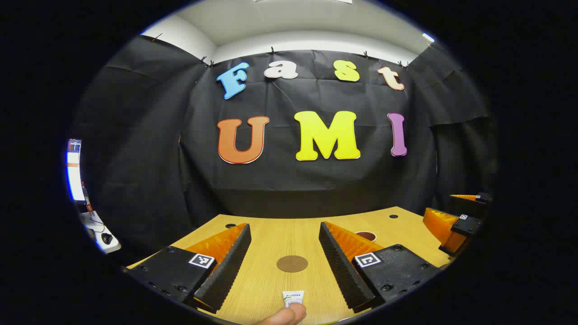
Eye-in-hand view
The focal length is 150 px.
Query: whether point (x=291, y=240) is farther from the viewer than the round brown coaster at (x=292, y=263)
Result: Yes.
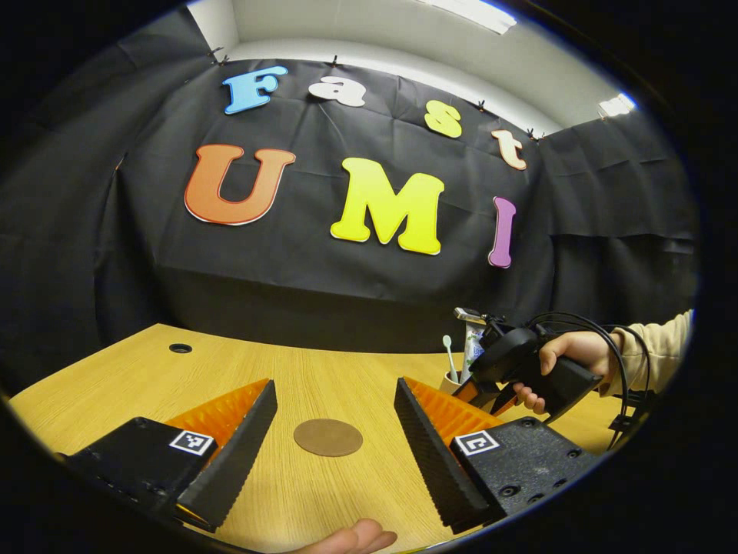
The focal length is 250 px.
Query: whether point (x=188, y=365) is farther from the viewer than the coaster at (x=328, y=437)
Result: Yes.
